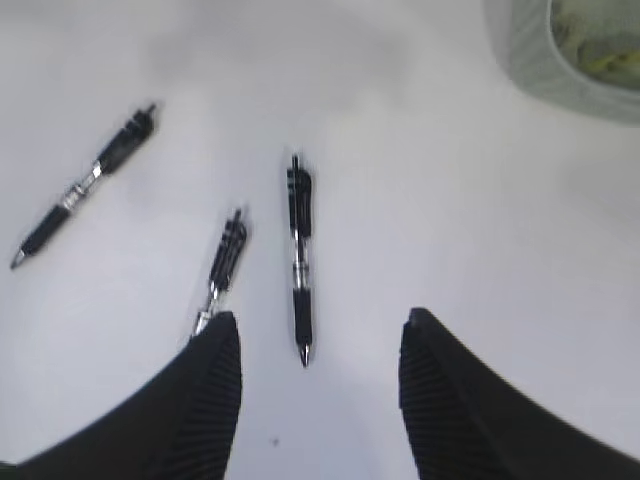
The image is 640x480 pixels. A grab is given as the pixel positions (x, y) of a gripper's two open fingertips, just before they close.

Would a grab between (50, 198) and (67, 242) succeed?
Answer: No

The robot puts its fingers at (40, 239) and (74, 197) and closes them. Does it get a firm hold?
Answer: No

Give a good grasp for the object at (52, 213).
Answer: [[36, 200], [77, 237]]

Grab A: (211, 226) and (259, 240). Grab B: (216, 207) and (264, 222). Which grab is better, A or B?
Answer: A

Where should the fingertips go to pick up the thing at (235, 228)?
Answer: [[199, 247], [253, 269]]

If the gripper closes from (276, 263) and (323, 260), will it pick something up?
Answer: Yes

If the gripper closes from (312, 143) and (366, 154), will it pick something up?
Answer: No

